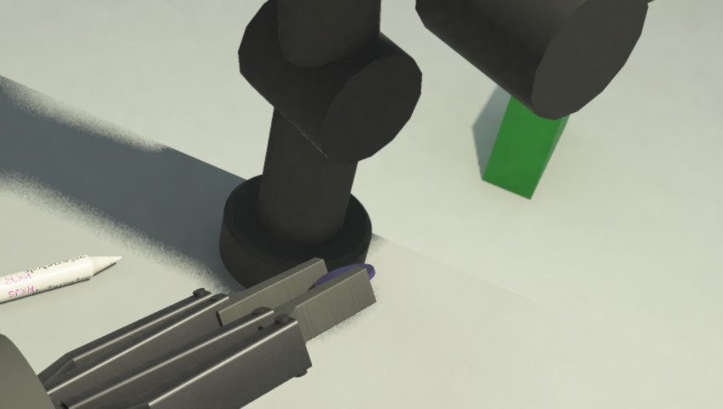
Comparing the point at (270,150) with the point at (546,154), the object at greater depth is the point at (546,154).
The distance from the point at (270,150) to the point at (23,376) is 332 mm.
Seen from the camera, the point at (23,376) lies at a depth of 303 mm.
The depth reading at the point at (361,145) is 593 mm.
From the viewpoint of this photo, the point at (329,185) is 620 mm away.
